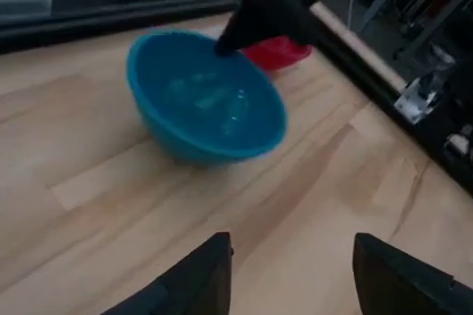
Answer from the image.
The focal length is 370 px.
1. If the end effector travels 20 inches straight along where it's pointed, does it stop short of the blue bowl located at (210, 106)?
no
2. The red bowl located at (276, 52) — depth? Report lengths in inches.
approximately 18.7 inches
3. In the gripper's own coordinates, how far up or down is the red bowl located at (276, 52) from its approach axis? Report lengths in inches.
2.3 inches up
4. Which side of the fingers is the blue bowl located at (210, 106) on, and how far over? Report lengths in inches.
2.6 inches to the left
